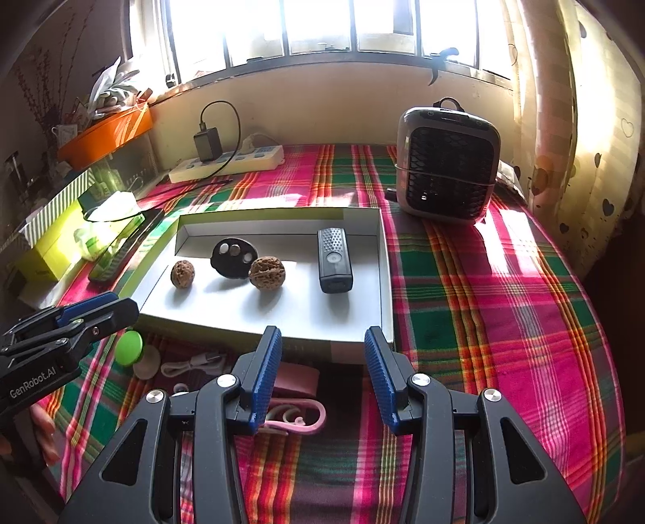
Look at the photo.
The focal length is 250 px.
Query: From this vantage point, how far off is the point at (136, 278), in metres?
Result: 0.202 metres
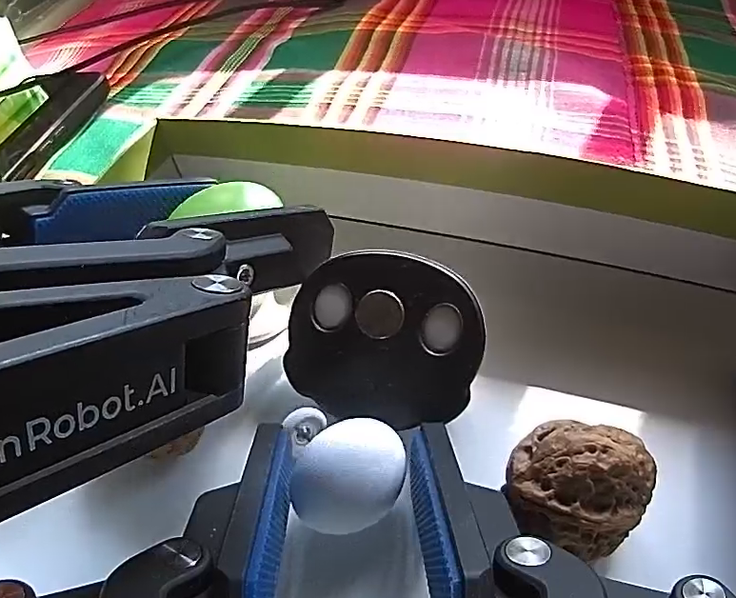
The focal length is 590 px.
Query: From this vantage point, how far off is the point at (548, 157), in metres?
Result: 0.136 metres
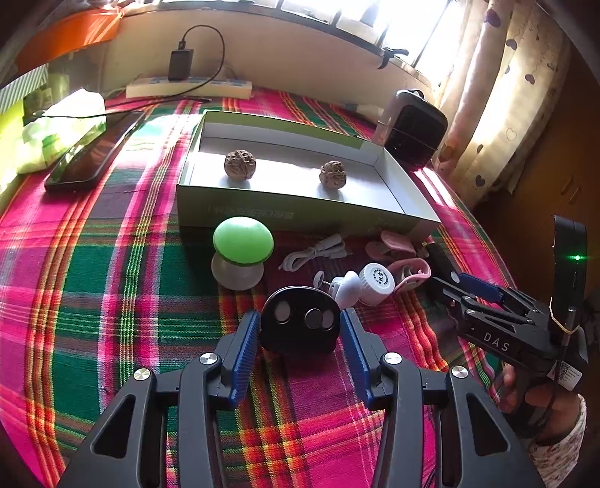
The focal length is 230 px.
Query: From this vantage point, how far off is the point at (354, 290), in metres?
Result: 0.139 metres
